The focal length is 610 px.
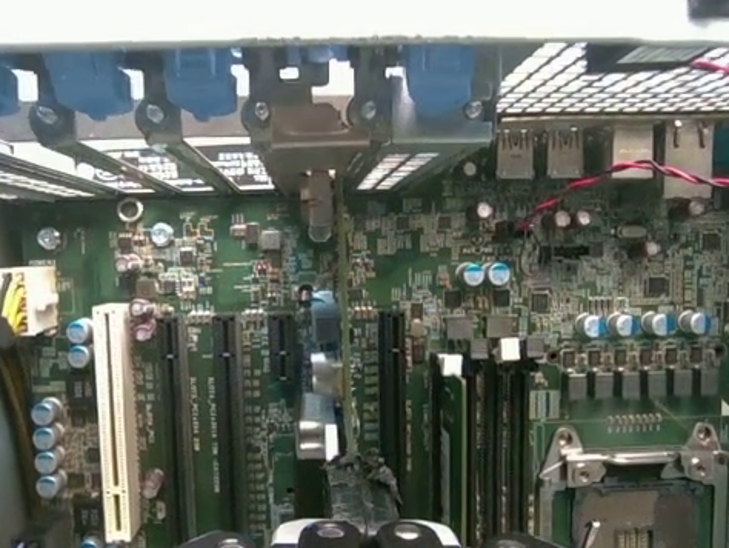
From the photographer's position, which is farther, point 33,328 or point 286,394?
point 286,394

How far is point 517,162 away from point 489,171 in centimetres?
1.3

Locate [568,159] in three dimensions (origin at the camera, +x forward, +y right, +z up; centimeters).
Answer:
(21.9, 7.1, 4.0)

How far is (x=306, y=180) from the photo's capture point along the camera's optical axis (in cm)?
16.7

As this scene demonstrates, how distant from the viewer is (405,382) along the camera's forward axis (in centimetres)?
22.7

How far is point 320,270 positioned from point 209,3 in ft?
0.51

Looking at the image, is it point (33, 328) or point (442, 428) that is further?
point (442, 428)

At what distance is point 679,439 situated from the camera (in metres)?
0.24

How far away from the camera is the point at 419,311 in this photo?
0.23 m

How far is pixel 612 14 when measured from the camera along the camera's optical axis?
0.08 meters

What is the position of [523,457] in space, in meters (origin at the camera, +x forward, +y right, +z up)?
(0.233, 0.061, -0.071)

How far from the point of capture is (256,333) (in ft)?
0.74

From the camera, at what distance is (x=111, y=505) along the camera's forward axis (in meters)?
0.21

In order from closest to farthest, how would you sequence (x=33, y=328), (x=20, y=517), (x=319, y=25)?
(x=319, y=25) → (x=33, y=328) → (x=20, y=517)

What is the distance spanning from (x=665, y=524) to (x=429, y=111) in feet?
0.69

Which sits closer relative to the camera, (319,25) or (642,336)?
(319,25)

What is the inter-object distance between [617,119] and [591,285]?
65 millimetres

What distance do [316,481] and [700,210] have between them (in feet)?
0.56

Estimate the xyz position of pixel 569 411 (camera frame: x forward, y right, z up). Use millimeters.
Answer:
(238, 80, -54)

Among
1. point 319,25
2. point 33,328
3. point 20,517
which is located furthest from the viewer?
point 20,517

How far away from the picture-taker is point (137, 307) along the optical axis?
21.2 centimetres

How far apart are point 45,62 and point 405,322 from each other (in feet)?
0.50

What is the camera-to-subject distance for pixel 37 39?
0.244 ft
